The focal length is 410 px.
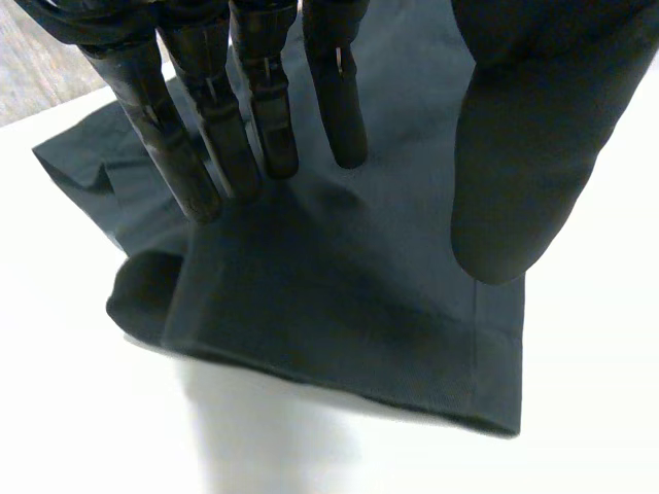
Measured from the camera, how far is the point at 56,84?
2.105 ft

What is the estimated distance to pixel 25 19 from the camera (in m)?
0.591

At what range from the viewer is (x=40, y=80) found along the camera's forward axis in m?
0.627

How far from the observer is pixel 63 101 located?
65.5 cm
